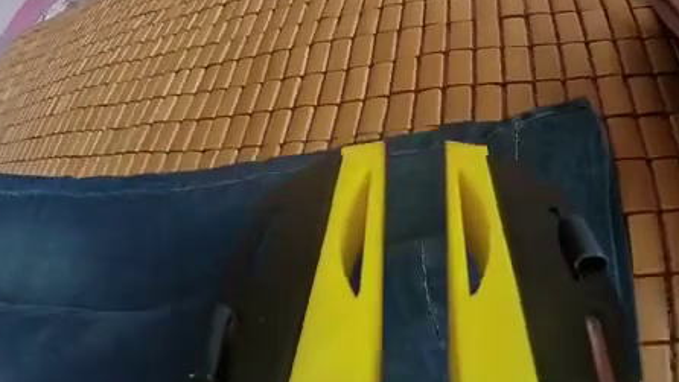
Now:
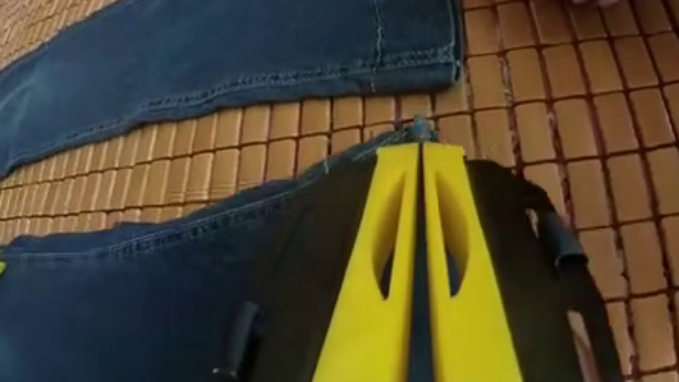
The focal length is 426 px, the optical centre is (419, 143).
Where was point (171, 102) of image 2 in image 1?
hidden
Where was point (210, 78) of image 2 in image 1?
hidden
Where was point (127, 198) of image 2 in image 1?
out of view
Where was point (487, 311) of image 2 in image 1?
moved
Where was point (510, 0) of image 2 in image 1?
out of view
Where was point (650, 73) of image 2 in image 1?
out of view
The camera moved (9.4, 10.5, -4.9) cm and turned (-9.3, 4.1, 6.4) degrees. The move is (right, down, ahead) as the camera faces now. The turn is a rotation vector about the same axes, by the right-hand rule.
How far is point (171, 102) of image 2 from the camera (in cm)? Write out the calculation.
Same point in image 1: hidden, so can't triangulate
Depth by eye ≈ 29.2 cm
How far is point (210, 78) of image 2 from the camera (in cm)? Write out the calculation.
Same point in image 1: hidden, so can't triangulate
Depth by eye ≈ 28.9 cm
